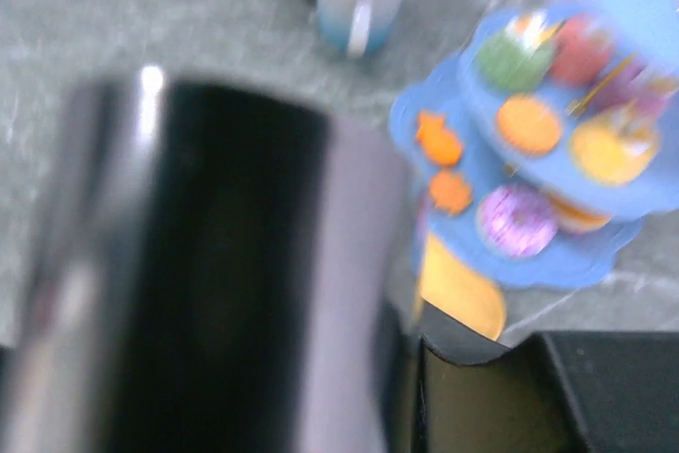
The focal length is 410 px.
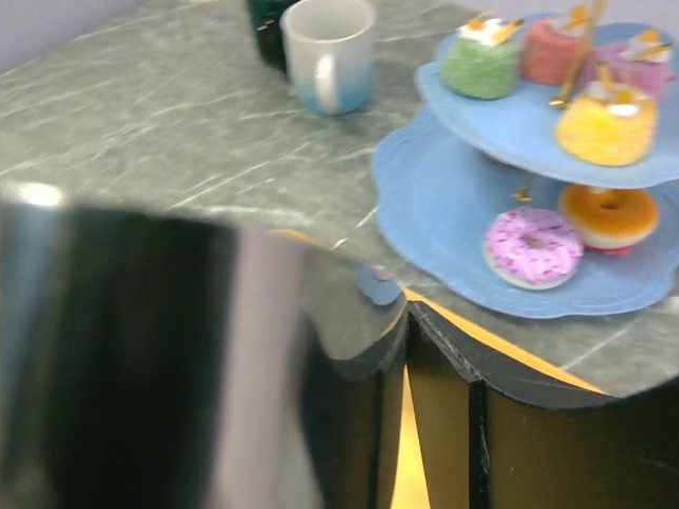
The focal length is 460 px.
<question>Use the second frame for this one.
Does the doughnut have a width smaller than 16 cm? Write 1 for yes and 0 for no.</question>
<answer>1</answer>
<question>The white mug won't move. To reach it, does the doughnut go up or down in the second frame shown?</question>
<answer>up</answer>
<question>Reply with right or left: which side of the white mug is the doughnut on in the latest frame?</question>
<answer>right</answer>
